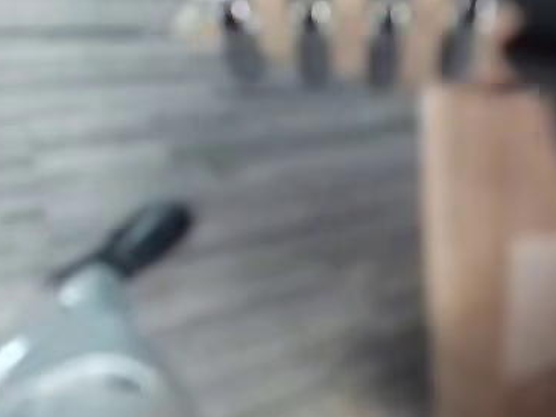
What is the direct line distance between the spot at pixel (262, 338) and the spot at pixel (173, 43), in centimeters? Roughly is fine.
45 centimeters

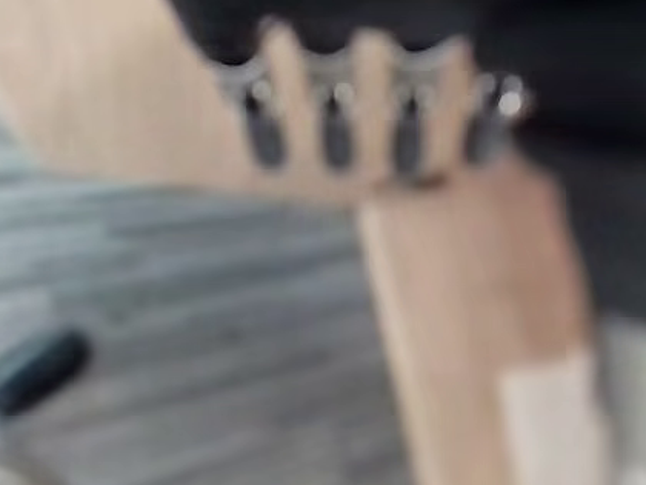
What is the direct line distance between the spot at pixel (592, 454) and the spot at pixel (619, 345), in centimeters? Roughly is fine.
73 centimeters

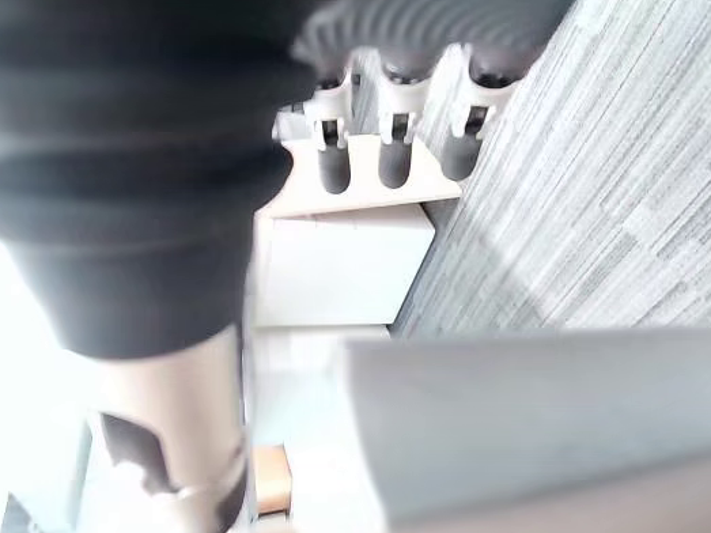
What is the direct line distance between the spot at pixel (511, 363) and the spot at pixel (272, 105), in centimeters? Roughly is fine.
9 centimeters

